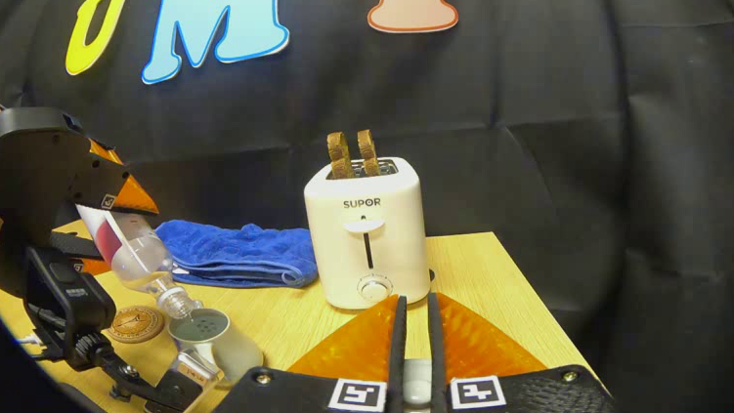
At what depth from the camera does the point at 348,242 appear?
1.035 feet

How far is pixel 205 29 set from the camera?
451 millimetres

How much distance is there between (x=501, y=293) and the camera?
33.3 cm

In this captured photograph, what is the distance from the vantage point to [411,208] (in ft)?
1.01

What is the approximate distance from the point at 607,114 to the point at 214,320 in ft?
1.90

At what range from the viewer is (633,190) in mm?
341

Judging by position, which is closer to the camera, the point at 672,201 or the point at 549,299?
the point at 672,201

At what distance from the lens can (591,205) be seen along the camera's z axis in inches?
16.61

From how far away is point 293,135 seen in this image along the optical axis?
513 millimetres

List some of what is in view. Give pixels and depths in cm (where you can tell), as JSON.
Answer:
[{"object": "coaster", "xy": [136, 323]}, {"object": "water bottle", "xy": [140, 256]}, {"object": "teapot", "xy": [206, 329], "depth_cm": 21.9}]

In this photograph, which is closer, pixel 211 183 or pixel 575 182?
pixel 575 182

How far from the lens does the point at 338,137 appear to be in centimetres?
38.6

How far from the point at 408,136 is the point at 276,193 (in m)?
0.26

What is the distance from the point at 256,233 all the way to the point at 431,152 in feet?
1.14

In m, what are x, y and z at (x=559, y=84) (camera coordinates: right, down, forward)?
(0.310, -0.217, 0.399)

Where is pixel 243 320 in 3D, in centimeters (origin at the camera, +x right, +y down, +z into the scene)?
(-14.9, 15.7, 33.2)

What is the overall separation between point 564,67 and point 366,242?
1.433 feet

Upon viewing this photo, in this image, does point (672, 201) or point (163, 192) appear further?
point (163, 192)
